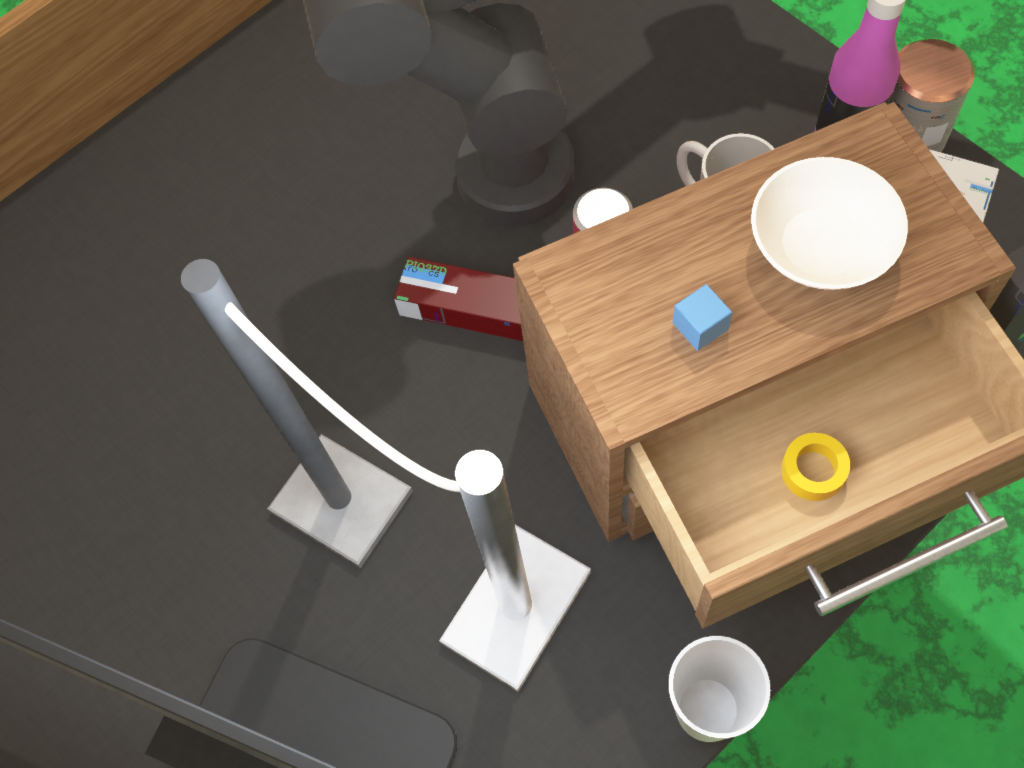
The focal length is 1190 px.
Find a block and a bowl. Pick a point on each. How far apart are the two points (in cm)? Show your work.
Block: pixel (702, 317), depth ≈ 85.9 cm
Bowl: pixel (829, 223), depth ≈ 91.2 cm
Offset in the image plane ≈ 13.0 cm
Depth offset = 91.2 - 85.9 = 5.3 cm
Straight-line distance = sqrt(offset in the image plane^2 + depth offset^2) = sqrt(13.0^2 + 5.3^2) = 14.0 cm
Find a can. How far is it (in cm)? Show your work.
Location: (933, 88)
Opposite edges: (898, 77), (961, 105)
Apparent size = sqrt((961 - 898)^2 + (105 - 77)^2) = 69 px
Actual size ≈ 6.4 cm
Depth = focal length * actual size / apparent size = 1190 * 6.4 / 69 = 110.4 cm
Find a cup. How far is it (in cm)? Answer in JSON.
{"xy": [718, 688], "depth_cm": 100.0}
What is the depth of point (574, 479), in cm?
108.8
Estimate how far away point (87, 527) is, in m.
1.102
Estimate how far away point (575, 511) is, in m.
1.076
